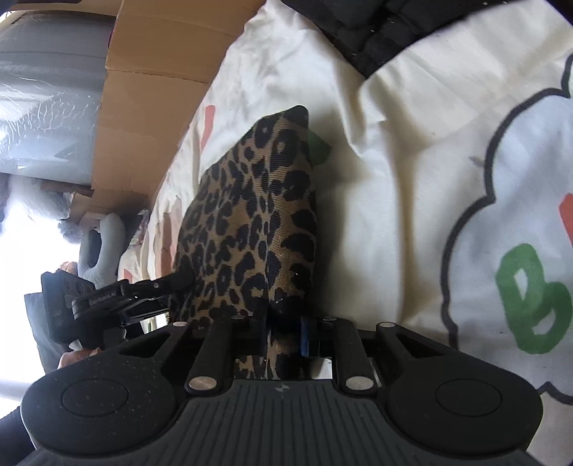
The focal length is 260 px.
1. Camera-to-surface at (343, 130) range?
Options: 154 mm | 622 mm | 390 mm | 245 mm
154 mm
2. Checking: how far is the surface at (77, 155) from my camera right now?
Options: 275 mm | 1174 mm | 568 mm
568 mm
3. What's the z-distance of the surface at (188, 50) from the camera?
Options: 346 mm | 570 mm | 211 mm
346 mm
